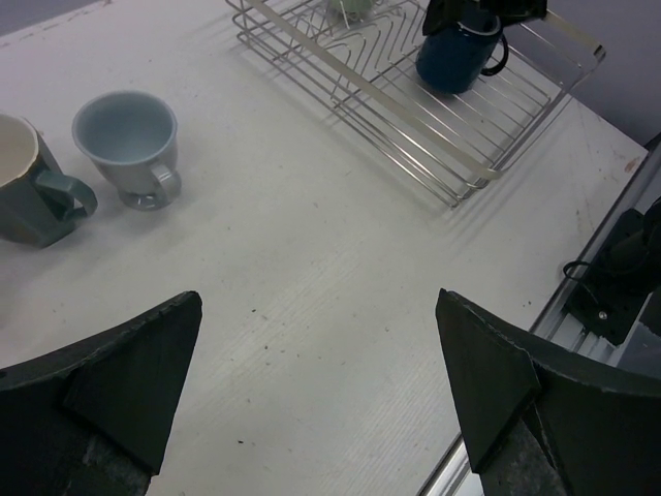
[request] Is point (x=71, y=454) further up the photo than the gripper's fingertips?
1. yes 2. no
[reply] 2
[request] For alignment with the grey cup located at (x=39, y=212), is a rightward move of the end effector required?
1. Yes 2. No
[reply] 2
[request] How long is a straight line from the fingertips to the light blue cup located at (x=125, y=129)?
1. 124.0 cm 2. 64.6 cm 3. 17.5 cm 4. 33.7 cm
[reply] 4
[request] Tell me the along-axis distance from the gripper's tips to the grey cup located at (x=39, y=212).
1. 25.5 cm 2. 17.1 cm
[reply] 2
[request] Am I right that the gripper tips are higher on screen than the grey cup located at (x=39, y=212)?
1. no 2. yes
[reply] 1
